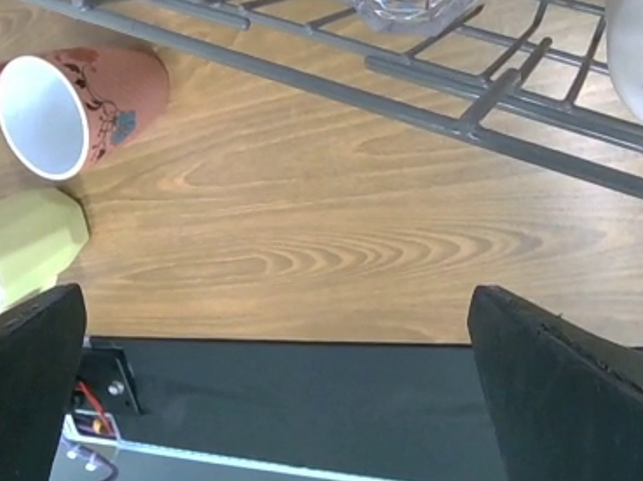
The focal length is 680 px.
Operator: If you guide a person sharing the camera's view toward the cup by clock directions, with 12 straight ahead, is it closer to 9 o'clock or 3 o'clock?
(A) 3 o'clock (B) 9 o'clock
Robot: (B) 9 o'clock
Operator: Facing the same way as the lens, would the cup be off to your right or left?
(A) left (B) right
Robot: (A) left
